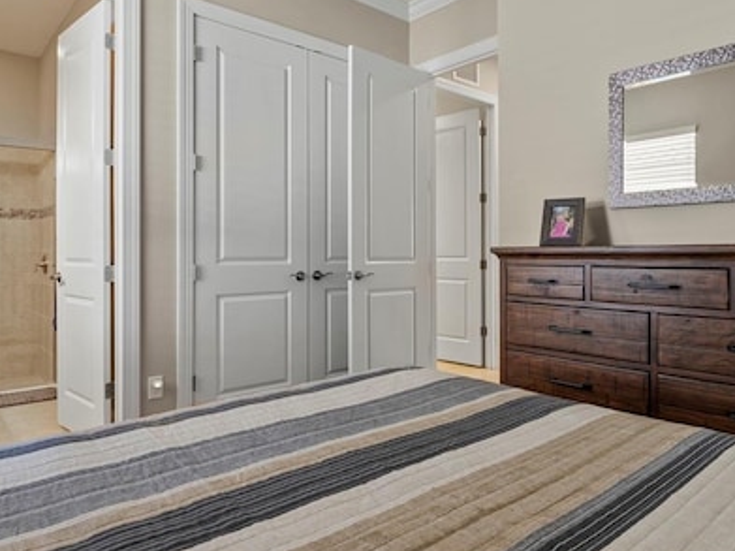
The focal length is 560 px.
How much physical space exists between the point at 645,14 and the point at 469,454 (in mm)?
2385

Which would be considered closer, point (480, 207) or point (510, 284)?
point (510, 284)

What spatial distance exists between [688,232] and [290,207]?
7.41ft

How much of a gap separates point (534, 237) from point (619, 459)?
2087mm

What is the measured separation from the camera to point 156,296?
3114mm

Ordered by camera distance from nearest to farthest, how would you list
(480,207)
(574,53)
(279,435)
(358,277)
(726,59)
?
(279,435)
(726,59)
(574,53)
(358,277)
(480,207)

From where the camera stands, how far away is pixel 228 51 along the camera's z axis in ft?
10.9

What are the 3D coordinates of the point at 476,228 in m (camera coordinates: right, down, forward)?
(0.99, -0.42, 4.98)

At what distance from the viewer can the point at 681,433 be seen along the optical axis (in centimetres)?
114

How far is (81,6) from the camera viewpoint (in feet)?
13.0

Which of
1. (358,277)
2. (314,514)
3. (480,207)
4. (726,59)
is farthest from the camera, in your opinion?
(480,207)

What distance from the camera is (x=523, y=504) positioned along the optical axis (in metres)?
0.84

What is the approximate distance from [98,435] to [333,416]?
491mm

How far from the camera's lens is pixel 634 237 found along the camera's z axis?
2536 millimetres

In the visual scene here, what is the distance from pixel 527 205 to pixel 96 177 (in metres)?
2.33

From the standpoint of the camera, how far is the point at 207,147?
328 cm

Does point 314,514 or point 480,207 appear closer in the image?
point 314,514

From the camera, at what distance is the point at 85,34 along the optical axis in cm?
330

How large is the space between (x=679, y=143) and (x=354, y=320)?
1927mm

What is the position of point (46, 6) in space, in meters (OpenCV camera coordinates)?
(-2.28, -1.92, 4.19)

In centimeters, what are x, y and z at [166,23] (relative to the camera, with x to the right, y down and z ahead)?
(-108, -136, 314)

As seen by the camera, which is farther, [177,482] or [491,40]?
[491,40]

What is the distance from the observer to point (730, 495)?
2.72 feet
